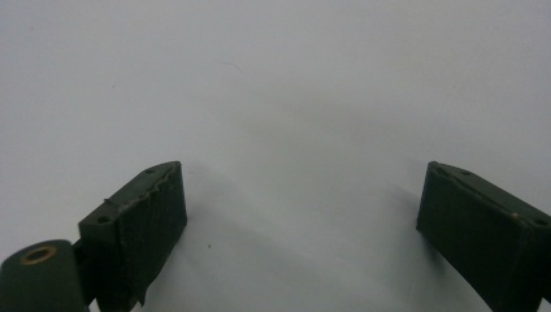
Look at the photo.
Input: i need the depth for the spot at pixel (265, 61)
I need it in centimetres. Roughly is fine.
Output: Approximately 14cm.
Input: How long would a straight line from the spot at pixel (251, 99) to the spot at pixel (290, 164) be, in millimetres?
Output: Approximately 37mm.
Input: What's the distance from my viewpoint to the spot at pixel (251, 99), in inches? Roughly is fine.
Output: Approximately 5in.
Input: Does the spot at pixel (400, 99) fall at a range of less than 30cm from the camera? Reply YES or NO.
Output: YES.
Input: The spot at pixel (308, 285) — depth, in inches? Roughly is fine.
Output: Approximately 4in.
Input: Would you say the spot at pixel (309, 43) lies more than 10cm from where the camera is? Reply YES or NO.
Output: YES.
